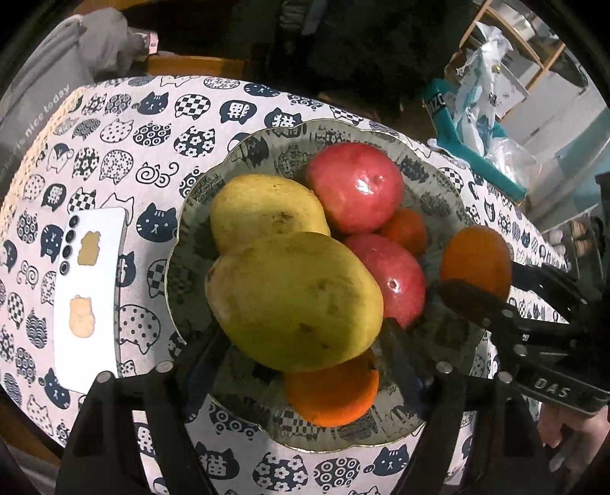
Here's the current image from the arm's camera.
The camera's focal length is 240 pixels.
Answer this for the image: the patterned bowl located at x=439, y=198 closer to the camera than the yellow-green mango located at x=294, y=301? nope
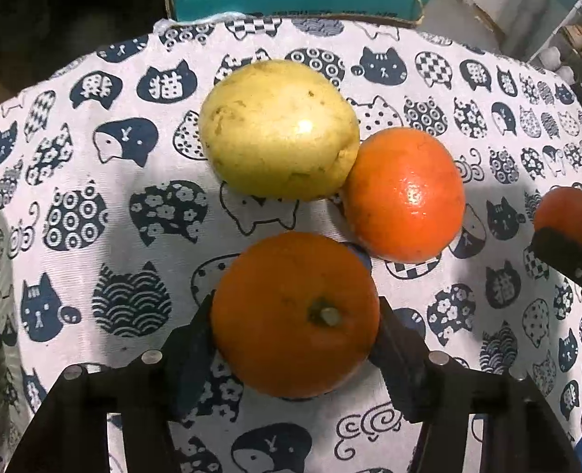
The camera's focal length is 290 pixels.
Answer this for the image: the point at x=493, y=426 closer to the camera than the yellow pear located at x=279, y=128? yep
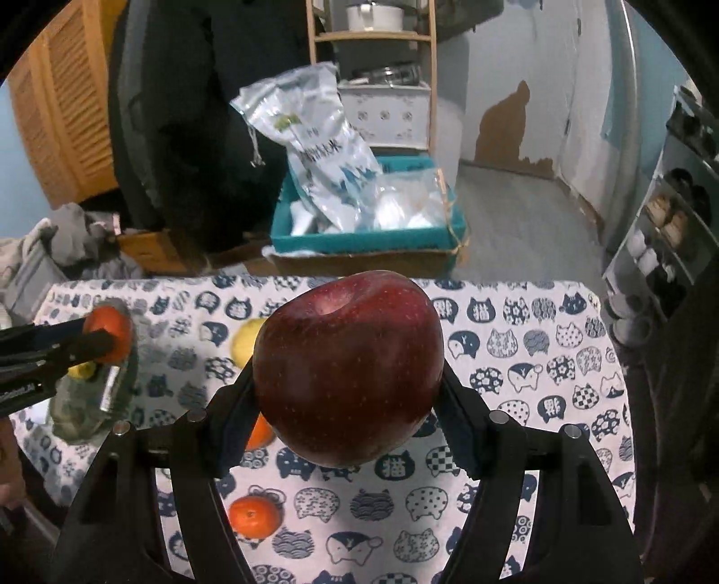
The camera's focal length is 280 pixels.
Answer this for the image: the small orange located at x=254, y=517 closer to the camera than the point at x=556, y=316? yep
